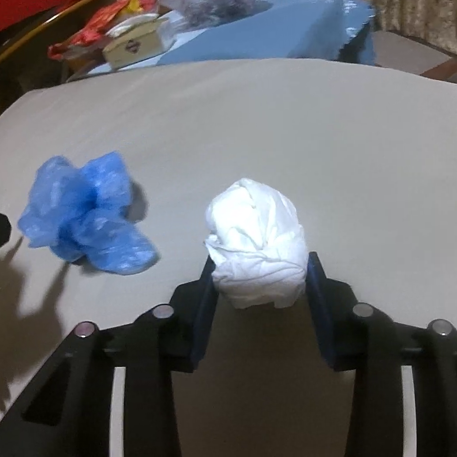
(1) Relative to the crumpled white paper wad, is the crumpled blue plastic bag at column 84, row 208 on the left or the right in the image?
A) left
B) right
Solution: A
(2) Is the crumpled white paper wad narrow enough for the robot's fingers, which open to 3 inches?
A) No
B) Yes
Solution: B
